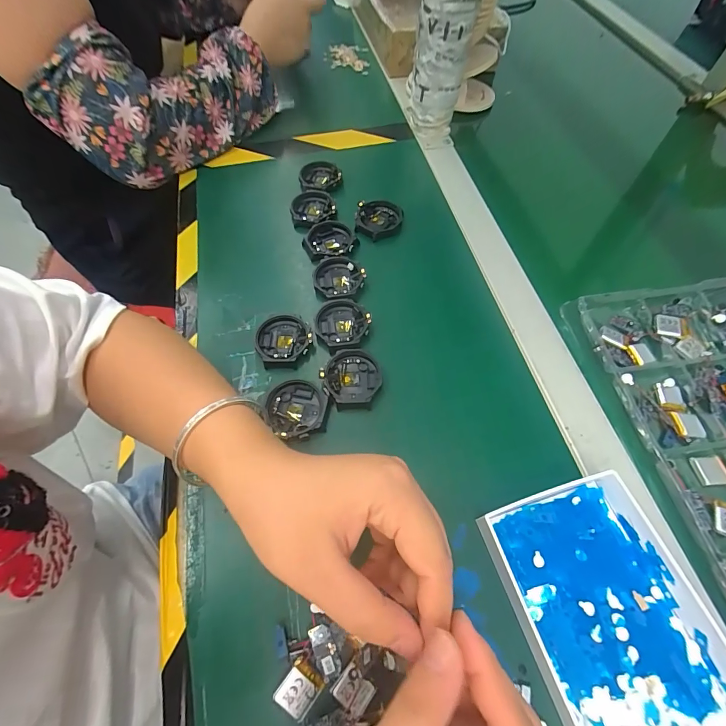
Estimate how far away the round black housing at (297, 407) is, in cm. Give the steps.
Opposite edges: (263, 407), (329, 407)
Physical span ≈ 5.3 cm
Apparent span = 329 - 263 = 66 px
Focal length ≈ 370 px
Distance from the camera = focal length * physical span / apparent span = 370 * 5.3 / 66 = 29.7 cm
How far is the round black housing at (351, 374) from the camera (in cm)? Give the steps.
Opposite edges: (320, 378), (382, 378)
Physical span ≈ 5.3 cm
Apparent span = 382 - 320 = 62 px
Distance from the camera = focal length * physical span / apparent span = 370 * 5.3 / 62 = 31.6 cm
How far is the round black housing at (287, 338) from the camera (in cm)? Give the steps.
Opposite edges: (254, 341), (313, 341)
Physical span ≈ 5.2 cm
Apparent span = 313 - 254 = 59 px
Distance from the camera = focal length * physical span / apparent span = 370 * 5.2 / 59 = 32.6 cm
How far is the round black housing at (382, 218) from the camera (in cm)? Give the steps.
Opposite edges: (354, 219), (404, 219)
Physical span ≈ 5.3 cm
Apparent span = 404 - 354 = 50 px
Distance from the camera = focal length * physical span / apparent span = 370 * 5.3 / 50 = 39.2 cm
